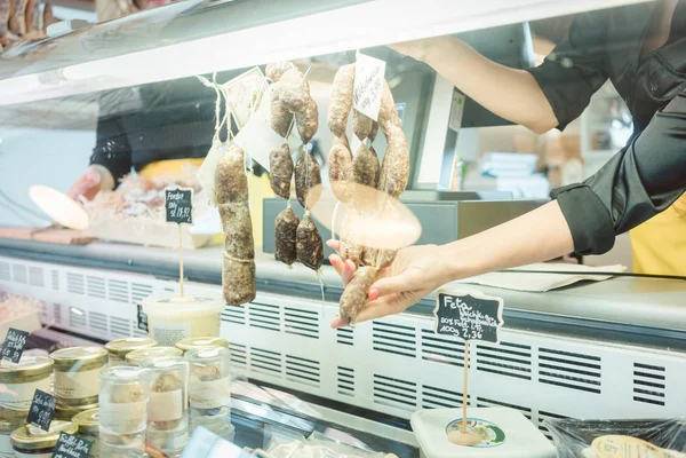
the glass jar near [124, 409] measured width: 65 millimeters
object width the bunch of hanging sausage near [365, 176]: 101 millimeters
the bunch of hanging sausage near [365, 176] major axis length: 337 millimeters
